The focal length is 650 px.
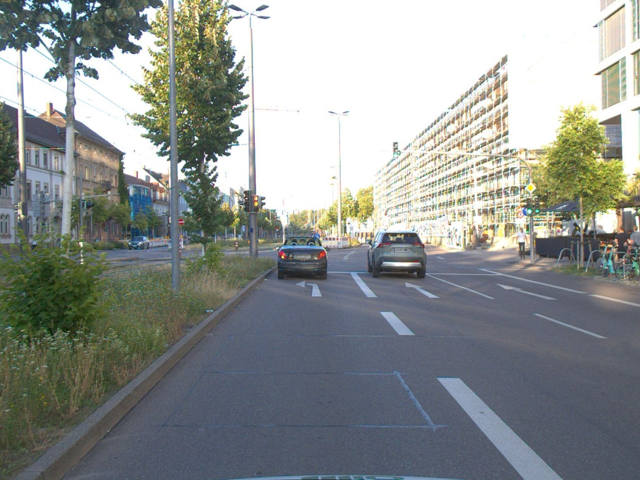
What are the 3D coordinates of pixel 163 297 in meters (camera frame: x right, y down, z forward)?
(-2.94, 1.04, 12.16)

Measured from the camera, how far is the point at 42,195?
65074 mm

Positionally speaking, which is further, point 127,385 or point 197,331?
point 197,331

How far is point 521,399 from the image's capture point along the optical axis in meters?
6.09

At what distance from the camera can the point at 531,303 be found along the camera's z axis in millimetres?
14956

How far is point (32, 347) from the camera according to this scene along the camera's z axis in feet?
22.0

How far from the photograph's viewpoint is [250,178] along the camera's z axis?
1312 inches

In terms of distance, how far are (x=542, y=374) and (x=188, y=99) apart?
12188 mm

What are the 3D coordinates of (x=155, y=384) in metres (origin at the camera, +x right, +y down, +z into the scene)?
(-1.62, 1.36, 6.38)

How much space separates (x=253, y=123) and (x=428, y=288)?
690 inches

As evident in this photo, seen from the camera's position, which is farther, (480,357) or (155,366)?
(480,357)

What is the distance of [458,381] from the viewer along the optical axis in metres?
6.79

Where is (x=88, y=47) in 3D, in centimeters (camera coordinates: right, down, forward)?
(-251, -199, 699)

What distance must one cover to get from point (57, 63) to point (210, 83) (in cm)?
948

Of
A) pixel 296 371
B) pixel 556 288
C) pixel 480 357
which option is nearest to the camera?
pixel 296 371

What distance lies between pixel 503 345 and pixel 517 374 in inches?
75.8

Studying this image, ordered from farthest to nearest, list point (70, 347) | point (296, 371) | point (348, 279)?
point (348, 279)
point (296, 371)
point (70, 347)

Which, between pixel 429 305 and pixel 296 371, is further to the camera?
pixel 429 305

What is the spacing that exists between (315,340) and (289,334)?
648 millimetres

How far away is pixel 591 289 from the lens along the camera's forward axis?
18.9 m

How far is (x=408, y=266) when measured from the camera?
21517 millimetres

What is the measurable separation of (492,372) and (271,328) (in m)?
4.24

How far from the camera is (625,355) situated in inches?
332
